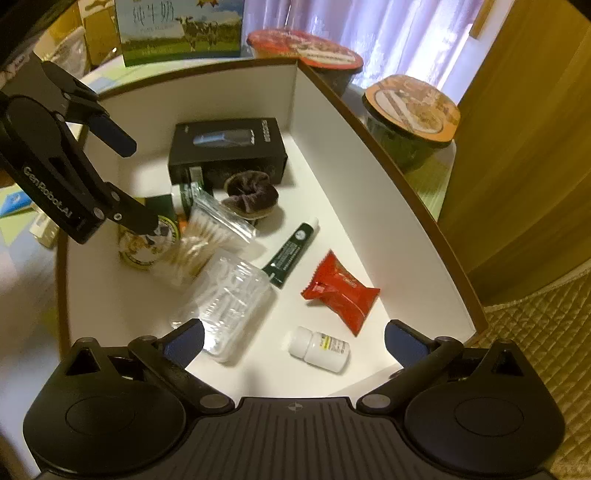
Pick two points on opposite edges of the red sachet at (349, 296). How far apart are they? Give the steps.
True size ~ 6.3 cm
Endpoints: (315, 272), (369, 311)
Apparent size = sqrt((369 - 315)**2 + (311 - 272)**2) = 67 px
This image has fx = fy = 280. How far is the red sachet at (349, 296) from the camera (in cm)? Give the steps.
Distance = focal length * true size / apparent size = 280 * 6.3 / 67 = 26.3 cm
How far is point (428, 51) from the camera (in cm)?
85.4
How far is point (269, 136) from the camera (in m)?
0.295
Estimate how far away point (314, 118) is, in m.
0.289
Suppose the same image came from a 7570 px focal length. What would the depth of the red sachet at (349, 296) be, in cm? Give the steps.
Distance = focal length * true size / apparent size = 7570 * 6.3 / 67 = 711.8 cm
